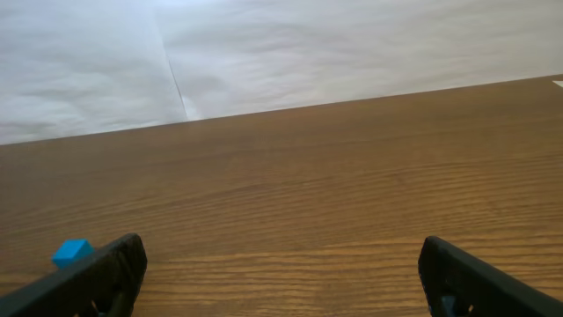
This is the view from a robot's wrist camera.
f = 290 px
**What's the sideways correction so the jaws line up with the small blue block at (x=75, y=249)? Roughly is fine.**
Left 23cm.

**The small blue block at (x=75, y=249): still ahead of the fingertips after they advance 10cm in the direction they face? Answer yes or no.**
Yes.

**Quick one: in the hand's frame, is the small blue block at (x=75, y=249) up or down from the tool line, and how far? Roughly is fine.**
Down 16cm.

